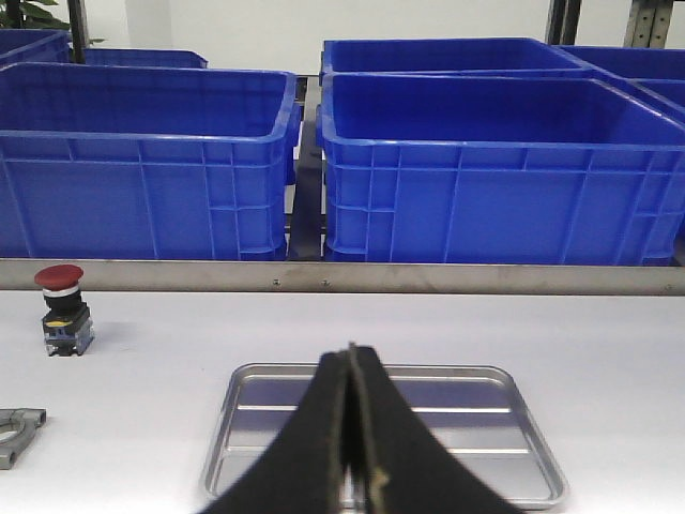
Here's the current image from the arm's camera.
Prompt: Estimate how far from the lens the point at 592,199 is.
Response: 57.5 cm

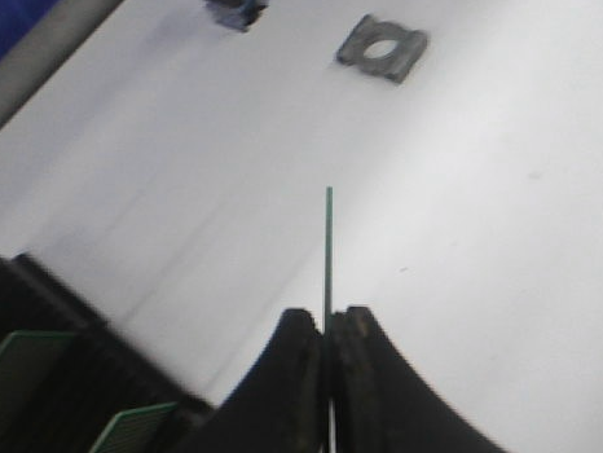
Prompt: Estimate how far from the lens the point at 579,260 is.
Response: 32.6 cm

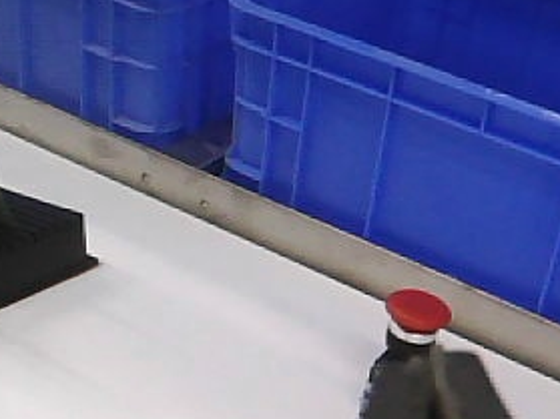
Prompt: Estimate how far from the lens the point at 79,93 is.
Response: 83.3 cm

